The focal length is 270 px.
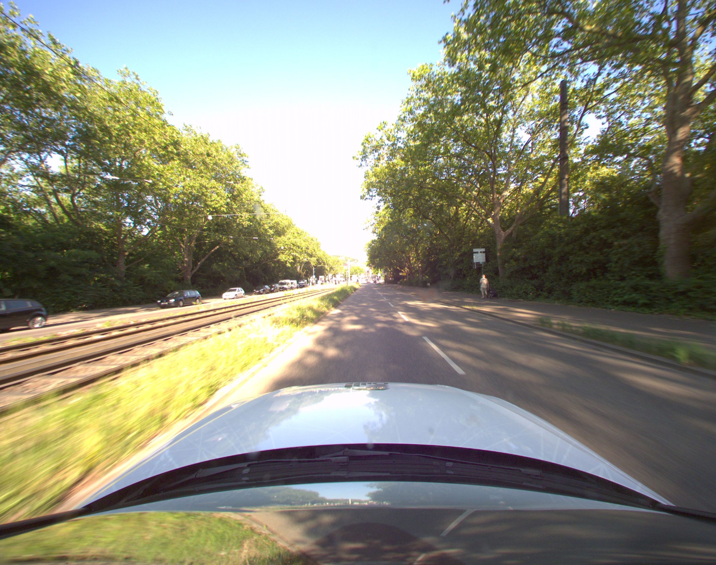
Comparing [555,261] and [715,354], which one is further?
[555,261]

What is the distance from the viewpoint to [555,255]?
537 inches

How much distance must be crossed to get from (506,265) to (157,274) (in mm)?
30460

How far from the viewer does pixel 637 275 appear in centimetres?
951

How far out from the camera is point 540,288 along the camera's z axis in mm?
15861

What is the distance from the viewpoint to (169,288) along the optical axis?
30196mm

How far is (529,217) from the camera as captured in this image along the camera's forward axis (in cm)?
2071

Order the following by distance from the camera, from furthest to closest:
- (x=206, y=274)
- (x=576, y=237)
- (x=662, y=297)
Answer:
(x=206, y=274)
(x=576, y=237)
(x=662, y=297)

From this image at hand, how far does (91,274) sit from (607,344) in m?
31.5

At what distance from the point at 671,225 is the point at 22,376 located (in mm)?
16516

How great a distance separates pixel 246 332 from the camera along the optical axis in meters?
6.10

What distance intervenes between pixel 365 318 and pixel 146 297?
27.0 metres

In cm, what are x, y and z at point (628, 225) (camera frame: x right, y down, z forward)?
(1040, -213, 1049)

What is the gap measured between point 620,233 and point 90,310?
109ft

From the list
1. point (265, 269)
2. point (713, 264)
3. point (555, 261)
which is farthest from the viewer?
point (265, 269)

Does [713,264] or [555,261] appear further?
[555,261]

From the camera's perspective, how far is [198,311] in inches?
606

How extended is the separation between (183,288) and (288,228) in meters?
30.6

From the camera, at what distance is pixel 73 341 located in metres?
7.93

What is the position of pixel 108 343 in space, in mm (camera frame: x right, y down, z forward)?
(-6310, 1541, 6630)

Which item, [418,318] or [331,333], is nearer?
[331,333]

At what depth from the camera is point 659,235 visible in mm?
8928

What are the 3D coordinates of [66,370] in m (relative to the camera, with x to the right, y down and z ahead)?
(-5.58, 1.66, 5.04)
